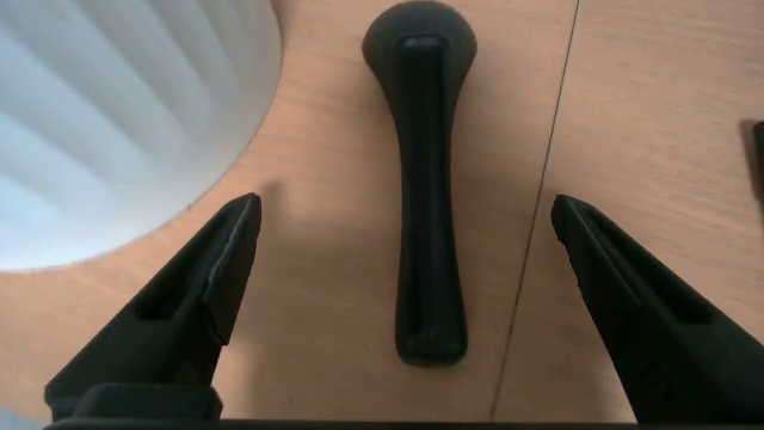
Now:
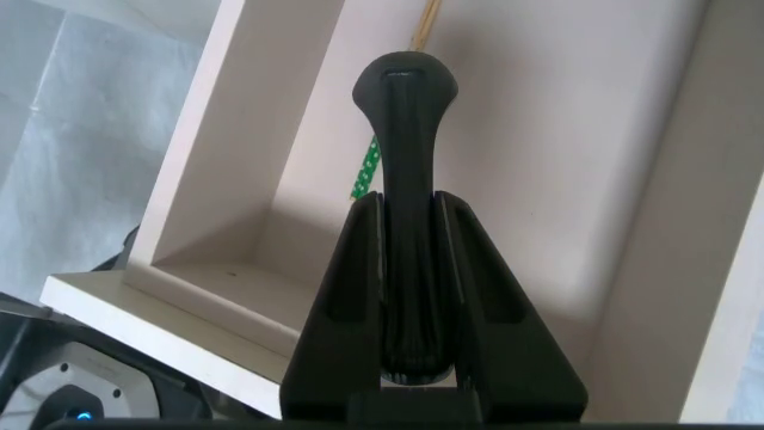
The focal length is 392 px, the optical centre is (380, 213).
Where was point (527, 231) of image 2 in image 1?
out of view
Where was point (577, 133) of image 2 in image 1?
out of view
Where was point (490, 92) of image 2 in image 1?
out of view
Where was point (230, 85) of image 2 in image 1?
out of view
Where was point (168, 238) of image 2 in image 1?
out of view
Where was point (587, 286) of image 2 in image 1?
out of view
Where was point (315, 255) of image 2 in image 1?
out of view
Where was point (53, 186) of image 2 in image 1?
out of view
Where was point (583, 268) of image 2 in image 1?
out of view
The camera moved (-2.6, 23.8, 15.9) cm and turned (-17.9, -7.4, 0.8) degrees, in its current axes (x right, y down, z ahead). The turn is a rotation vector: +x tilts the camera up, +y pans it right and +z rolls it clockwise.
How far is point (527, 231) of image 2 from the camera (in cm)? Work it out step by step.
Match in image 1: out of view, so can't triangulate
Estimated depth: about 35.4 cm
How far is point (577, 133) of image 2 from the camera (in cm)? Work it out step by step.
Match in image 1: out of view, so can't triangulate
Estimated depth: about 35.0 cm
